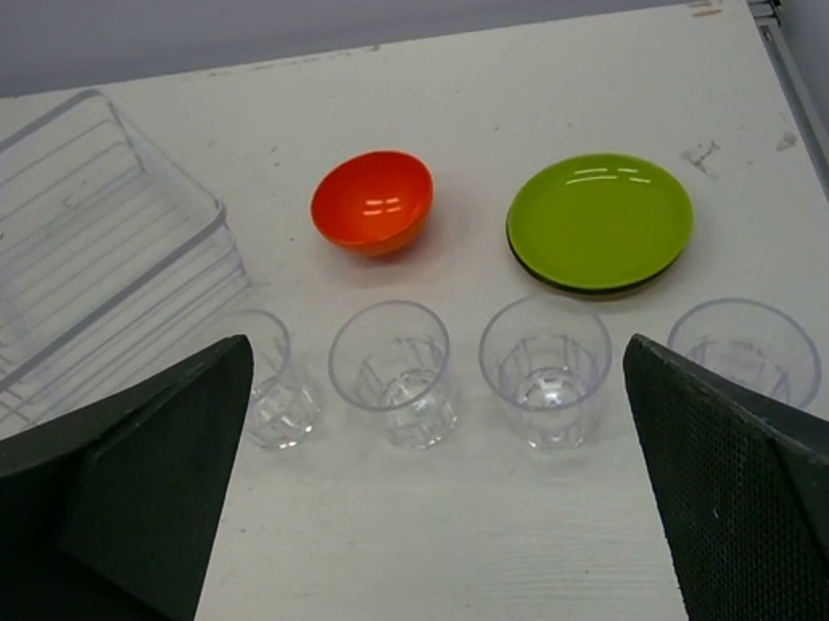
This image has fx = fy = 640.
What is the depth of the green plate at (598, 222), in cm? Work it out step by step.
Real span ≈ 15.0 cm
Edges: (507, 222), (691, 222)
Span in the image = 691 − 507 = 184 px
Distance from the camera = focal length × real span ÷ span in the image = 640 × 15.0 ÷ 184 = 52.2 cm
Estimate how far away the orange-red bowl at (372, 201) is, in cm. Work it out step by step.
Real span ≈ 10.9 cm
Edges: (311, 203), (430, 203)
Span in the image = 430 − 311 = 119 px
Distance from the camera = focal length × real span ÷ span in the image = 640 × 10.9 ÷ 119 = 58.6 cm
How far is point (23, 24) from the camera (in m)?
0.872
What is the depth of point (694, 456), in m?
0.108
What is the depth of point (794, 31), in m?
0.702
